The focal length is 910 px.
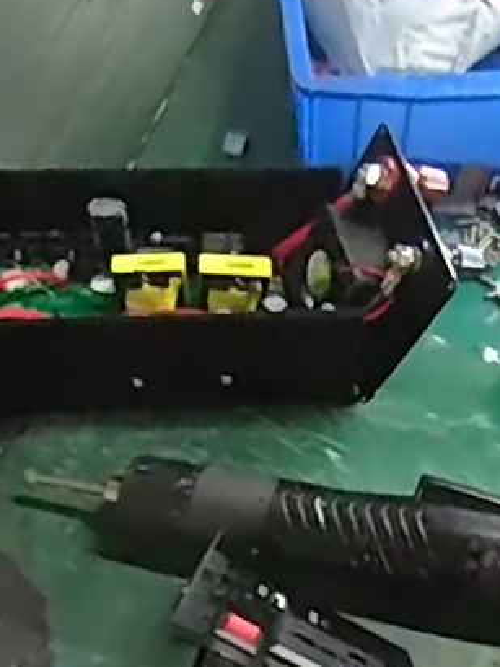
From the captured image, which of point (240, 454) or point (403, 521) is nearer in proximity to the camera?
point (403, 521)

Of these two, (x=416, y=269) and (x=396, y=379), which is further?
(x=396, y=379)

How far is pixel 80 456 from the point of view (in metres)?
0.416

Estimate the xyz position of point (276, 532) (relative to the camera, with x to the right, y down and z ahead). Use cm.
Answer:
(1.0, 7.8, 35.5)

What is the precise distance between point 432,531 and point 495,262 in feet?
0.641

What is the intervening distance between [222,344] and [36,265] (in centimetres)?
12.4

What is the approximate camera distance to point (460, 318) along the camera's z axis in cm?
46.4

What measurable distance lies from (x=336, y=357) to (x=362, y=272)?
0.044 m

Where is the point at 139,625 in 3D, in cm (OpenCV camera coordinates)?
(-4.4, 11.6, 36.3)

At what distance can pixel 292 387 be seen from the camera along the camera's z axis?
0.423m

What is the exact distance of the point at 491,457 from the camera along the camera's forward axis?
1.337 feet

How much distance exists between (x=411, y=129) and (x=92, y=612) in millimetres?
287

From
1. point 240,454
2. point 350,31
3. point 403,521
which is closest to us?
point 403,521

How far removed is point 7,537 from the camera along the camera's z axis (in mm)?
386

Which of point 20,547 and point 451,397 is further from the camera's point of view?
point 451,397

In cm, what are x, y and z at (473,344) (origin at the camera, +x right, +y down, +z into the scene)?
(11.3, 0.5, 45.5)

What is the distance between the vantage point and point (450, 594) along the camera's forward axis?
343mm

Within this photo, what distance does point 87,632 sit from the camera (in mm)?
361

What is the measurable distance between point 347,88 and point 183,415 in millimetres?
184

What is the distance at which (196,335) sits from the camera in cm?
39.7

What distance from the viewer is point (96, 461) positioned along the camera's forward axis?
0.414 m

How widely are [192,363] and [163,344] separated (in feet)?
0.056

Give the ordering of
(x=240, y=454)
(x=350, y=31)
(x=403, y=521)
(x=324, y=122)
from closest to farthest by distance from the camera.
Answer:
(x=403, y=521)
(x=240, y=454)
(x=324, y=122)
(x=350, y=31)
